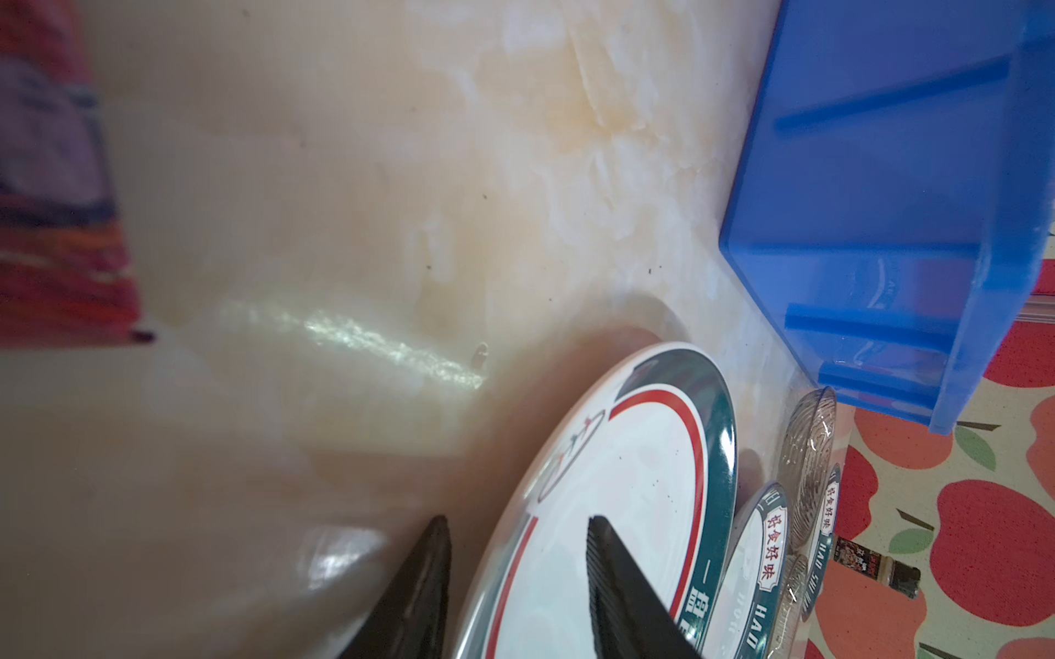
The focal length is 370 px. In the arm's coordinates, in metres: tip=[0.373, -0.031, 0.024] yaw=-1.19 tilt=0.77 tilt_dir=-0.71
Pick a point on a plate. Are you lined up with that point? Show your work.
Plate: pixel (635, 461)
Going straight down, the gripper lands at: (516, 535)
Error right in the picture ≈ 0.071 m
Error up in the picture ≈ -0.009 m (measured in the arm's xy plane; from this camera angle, the point appears above the landing spot)
Picture right, in the arm's axes = (cos(yaw), sin(yaw)) = (cos(-1.19), sin(-1.19)) = (0.372, -0.928)
Picture up, in the arm's axes = (-sin(yaw), cos(yaw)) = (0.928, 0.372)
Move = error right × picture right + error up × picture up = 0.071 × (0.372, -0.928) + (-0.009) × (0.928, 0.372) = (0.018, -0.069) m
New position = tip + move = (0.373, -0.031) + (0.018, -0.069) = (0.391, -0.100) m
Distance to move = √(0.018² + (-0.069)²) = 0.071 m
Lined up (within 0.02 m)? 0.071 ≥ 0.02, so no
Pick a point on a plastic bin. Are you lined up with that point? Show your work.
Plastic bin: pixel (884, 229)
Going straight down, the gripper lands at: (516, 535)
Error right in the picture ≈ 0.144 m
Error up in the picture ≈ 0.076 m
Picture right, in the arm's axes = (cos(yaw), sin(yaw)) = (cos(-1.19), sin(-1.19)) = (0.372, -0.928)
Picture up, in the arm's axes = (-sin(yaw), cos(yaw)) = (0.928, 0.372)
Move = error right × picture right + error up × picture up = 0.144 × (0.372, -0.928) + 0.076 × (0.928, 0.372) = (0.124, -0.105) m
New position = tip + move = (0.373, -0.031) + (0.124, -0.105) = (0.497, -0.136) m
Distance to move = √(0.124² + (-0.105)²) = 0.162 m
Lined up (within 0.02 m)? 0.162 ≥ 0.02, so no
